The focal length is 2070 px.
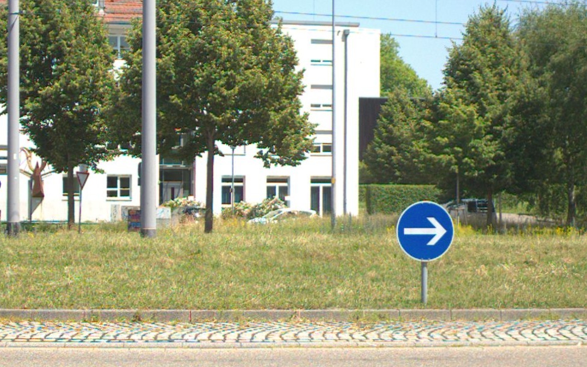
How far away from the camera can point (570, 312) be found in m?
20.3

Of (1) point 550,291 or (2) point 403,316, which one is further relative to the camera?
(1) point 550,291

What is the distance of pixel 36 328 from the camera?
1836cm

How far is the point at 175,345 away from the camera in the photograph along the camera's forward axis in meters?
17.8

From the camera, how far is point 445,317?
20227mm

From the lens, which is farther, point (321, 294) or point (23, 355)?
point (321, 294)

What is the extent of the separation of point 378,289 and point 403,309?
2.70 ft

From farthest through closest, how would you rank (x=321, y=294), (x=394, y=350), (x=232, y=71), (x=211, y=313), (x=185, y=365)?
1. (x=232, y=71)
2. (x=321, y=294)
3. (x=211, y=313)
4. (x=394, y=350)
5. (x=185, y=365)

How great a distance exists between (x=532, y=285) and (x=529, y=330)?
4.06 m

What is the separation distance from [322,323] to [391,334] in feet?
3.91

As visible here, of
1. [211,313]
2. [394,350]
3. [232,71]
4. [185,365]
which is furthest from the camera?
[232,71]

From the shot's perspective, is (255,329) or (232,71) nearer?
(255,329)

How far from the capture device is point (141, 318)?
19.6 m

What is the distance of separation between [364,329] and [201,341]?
5.64ft

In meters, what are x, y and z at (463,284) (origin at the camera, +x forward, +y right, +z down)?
(22.83, 1.86, 1.10)

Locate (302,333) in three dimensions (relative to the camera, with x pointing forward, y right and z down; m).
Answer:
(18.33, 0.08, 1.32)

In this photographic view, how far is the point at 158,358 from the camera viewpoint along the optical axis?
654 inches

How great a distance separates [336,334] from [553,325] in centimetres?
237

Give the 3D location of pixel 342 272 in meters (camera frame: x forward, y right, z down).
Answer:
(24.41, 0.57, 1.04)

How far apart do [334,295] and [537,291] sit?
2154 millimetres

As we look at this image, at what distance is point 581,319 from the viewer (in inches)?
788

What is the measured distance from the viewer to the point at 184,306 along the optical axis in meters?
19.8

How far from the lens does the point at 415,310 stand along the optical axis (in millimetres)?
19990
